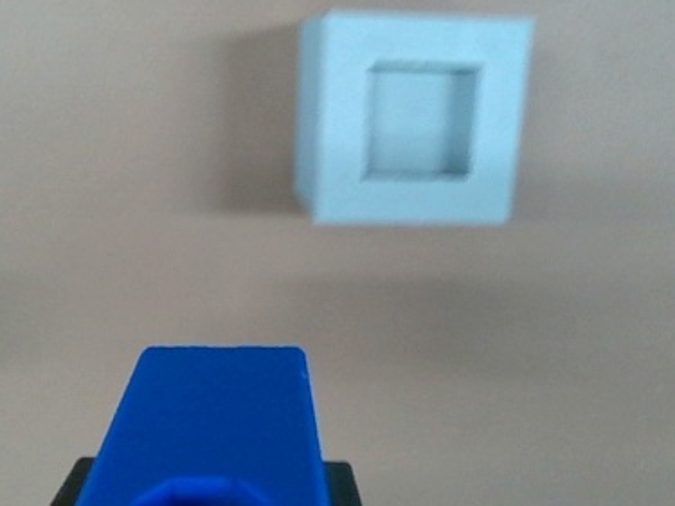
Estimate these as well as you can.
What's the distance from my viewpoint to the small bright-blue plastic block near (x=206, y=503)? 130 mm
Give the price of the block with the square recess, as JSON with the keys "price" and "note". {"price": null, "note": "The photo doesn't show what the block cost, so I can't tell."}
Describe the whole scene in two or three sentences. A pale blue block with a square recess in its face sits on a plain grey-brown surface. In the lower left, a deep blue object with a tapered shape rises into view, with dark parts showing on either side of it. Soft shadows fall across the surface.
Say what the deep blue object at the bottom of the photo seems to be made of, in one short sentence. It seems to be made of plastic.
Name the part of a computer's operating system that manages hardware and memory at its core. The kernel.
